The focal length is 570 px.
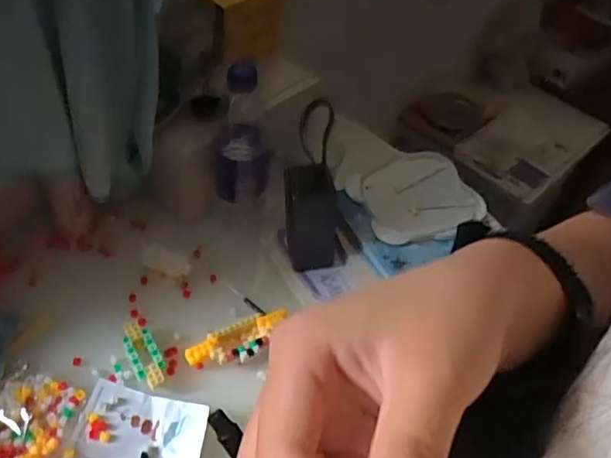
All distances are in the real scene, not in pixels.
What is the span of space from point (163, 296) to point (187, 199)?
0.129m

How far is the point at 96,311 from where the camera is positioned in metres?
0.606

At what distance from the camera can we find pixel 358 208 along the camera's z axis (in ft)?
2.295

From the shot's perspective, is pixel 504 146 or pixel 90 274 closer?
pixel 90 274

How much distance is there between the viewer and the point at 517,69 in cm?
163.7

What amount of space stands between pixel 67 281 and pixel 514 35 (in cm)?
136.1

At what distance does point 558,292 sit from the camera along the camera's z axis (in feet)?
0.801

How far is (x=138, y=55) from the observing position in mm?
574

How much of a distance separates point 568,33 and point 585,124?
0.280m

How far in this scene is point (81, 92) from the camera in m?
0.586

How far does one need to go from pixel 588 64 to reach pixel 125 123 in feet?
4.845

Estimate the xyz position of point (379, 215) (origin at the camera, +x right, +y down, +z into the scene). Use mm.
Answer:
(89, -17, 704)

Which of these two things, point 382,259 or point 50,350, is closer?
point 50,350

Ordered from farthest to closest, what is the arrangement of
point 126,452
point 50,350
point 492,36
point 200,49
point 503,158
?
point 492,36
point 503,158
point 200,49
point 50,350
point 126,452

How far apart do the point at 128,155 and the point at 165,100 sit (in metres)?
0.089

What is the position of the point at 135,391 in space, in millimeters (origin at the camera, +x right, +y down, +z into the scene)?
(-167, 159, 551)

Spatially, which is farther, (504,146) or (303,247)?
(504,146)

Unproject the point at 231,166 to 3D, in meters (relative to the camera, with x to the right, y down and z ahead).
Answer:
(-0.081, -0.068, 0.614)

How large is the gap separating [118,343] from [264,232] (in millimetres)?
257

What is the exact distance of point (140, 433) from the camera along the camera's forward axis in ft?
1.734

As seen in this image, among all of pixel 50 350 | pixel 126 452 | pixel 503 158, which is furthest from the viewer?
pixel 503 158

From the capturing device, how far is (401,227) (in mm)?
700

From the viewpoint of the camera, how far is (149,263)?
0.633 metres
